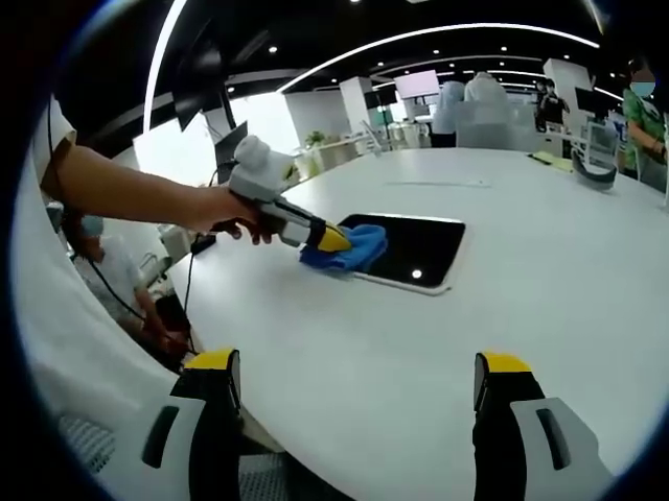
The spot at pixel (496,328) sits 15.9cm from the camera.
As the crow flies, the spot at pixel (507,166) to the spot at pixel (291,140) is 535.3cm.
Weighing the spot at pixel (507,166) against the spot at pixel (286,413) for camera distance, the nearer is the spot at pixel (286,413).
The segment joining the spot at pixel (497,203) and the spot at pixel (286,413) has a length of 46.1cm.
